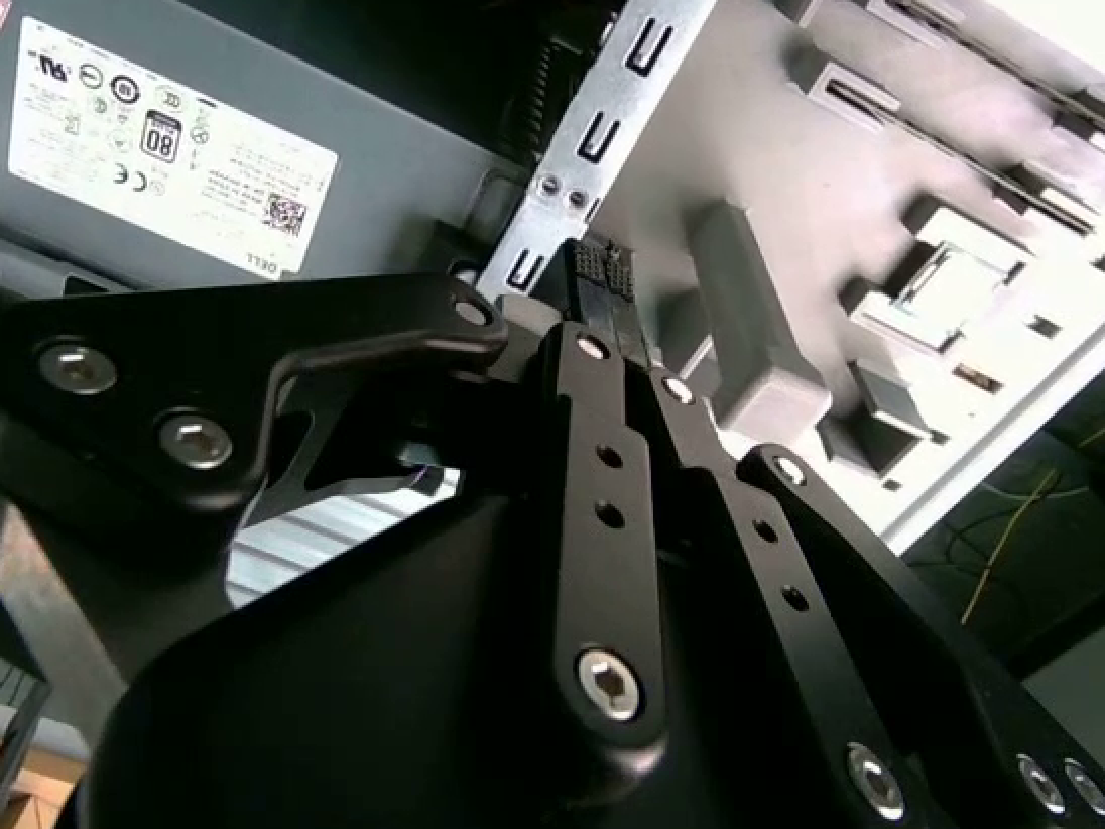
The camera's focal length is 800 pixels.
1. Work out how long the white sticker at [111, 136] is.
Based on the photo, the length of the white sticker at [111, 136] is estimated at 78 mm.
